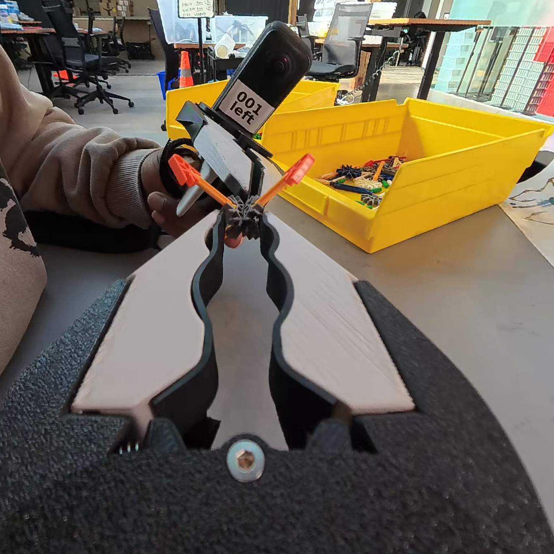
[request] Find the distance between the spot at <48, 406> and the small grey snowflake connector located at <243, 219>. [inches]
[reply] 3.8 in
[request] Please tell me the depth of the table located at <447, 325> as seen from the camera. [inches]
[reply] 11.2 in
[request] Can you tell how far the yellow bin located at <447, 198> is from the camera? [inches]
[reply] 14.6 in
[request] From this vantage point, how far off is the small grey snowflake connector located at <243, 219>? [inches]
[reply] 5.5 in
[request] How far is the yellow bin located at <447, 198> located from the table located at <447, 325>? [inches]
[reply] 6.2 in
